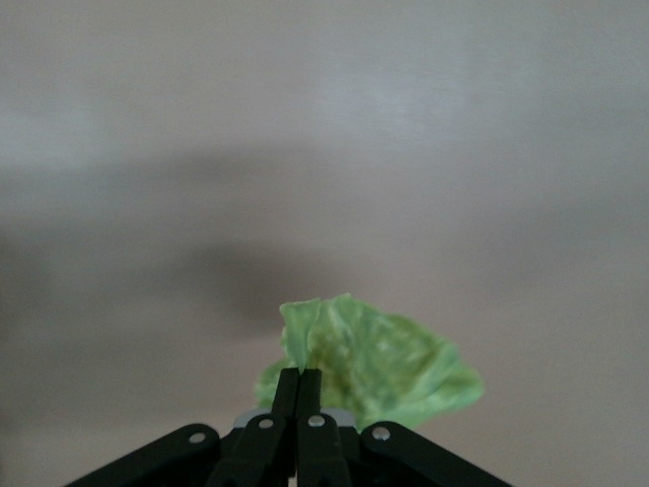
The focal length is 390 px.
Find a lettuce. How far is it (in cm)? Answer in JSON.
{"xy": [388, 370], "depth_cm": 16.8}
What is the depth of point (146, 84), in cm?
35.8
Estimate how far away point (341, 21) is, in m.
0.35
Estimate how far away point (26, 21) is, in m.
0.34
